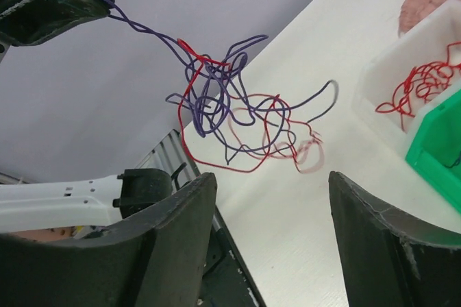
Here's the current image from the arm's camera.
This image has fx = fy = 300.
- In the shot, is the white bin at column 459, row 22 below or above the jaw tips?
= above
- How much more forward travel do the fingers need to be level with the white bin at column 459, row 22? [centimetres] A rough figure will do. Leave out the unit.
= 27
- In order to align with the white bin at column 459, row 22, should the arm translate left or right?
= right
